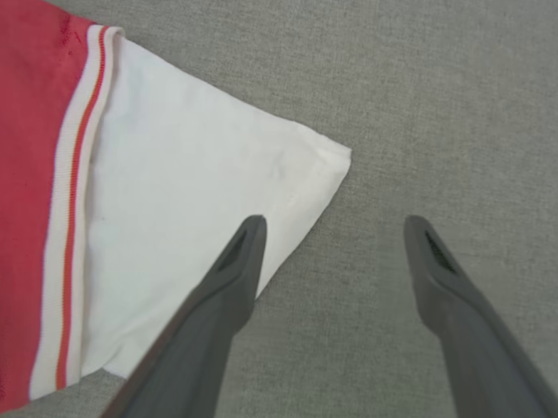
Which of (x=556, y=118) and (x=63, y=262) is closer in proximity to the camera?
(x=63, y=262)

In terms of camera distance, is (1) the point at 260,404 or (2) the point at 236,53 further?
(2) the point at 236,53

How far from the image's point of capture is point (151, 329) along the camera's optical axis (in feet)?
0.517

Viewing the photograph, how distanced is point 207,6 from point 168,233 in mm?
123

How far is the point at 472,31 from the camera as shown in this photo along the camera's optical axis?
0.189 m

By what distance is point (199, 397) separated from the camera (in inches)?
2.55

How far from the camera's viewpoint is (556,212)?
0.554 ft

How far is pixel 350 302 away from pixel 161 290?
85mm

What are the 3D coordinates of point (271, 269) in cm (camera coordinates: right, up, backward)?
(-0.3, -2.8, -16.4)

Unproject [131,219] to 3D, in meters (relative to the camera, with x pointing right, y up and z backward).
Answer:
(-0.065, -0.005, -0.164)

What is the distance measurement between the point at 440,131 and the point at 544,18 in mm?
115

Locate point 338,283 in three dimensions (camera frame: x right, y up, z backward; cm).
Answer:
(2.8, -3.6, -16.4)

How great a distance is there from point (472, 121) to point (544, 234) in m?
0.073

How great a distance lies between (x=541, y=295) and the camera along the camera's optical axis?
0.162 m

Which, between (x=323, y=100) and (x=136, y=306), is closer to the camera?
(x=136, y=306)

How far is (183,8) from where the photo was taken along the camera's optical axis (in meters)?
0.190

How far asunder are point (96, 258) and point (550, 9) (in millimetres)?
297

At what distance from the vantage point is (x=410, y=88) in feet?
0.595

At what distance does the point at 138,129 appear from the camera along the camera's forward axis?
6.64 inches

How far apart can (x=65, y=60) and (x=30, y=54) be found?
1.5 cm

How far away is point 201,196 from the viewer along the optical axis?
16.9 centimetres
